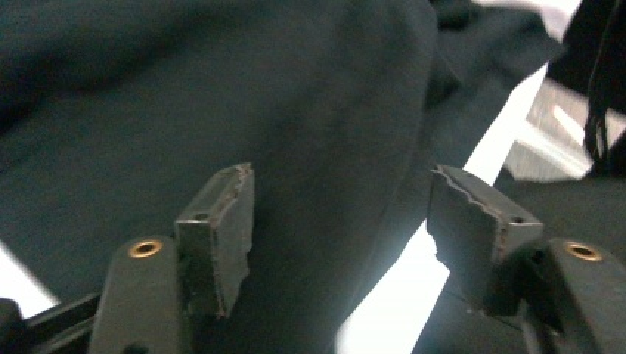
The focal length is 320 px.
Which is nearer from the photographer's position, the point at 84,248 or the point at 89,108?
the point at 84,248

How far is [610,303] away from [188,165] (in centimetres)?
13.3

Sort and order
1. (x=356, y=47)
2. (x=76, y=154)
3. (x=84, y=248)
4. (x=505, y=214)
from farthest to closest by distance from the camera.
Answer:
(x=356, y=47) → (x=76, y=154) → (x=84, y=248) → (x=505, y=214)

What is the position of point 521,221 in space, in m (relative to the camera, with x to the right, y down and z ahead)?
(0.045, 0.010, 0.069)

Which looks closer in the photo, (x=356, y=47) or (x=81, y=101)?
(x=81, y=101)

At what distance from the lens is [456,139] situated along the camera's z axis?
186mm

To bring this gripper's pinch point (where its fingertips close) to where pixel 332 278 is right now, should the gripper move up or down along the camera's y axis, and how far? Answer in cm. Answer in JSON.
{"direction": "down", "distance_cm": 3.2}

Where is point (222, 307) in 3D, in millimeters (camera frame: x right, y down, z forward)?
(-21, 30, 74)

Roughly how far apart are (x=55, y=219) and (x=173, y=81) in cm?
7.7

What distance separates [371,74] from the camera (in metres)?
0.19

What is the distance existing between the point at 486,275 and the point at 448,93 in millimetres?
159

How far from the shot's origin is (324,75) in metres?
0.17

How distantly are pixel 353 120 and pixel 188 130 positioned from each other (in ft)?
0.27

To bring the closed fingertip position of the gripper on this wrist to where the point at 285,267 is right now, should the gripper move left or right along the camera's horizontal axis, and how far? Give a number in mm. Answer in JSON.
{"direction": "left", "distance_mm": 20}

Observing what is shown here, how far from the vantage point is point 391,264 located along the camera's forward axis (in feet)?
0.47

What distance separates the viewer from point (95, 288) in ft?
0.32

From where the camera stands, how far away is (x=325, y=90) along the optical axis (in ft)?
0.57

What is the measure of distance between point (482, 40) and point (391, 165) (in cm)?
14.0

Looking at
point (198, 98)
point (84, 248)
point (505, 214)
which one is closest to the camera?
point (505, 214)

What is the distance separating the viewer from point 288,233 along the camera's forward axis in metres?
0.13

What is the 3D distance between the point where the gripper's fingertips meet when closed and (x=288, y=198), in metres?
0.04

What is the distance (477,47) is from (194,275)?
24.0cm

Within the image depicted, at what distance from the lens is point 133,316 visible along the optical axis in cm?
5.1

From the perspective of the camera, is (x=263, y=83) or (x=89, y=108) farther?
(x=263, y=83)

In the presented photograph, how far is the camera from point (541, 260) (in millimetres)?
69

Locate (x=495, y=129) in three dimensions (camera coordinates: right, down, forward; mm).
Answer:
(115, -31, 202)

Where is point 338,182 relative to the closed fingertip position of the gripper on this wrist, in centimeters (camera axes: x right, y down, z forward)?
(0.3, -0.5, 3.9)
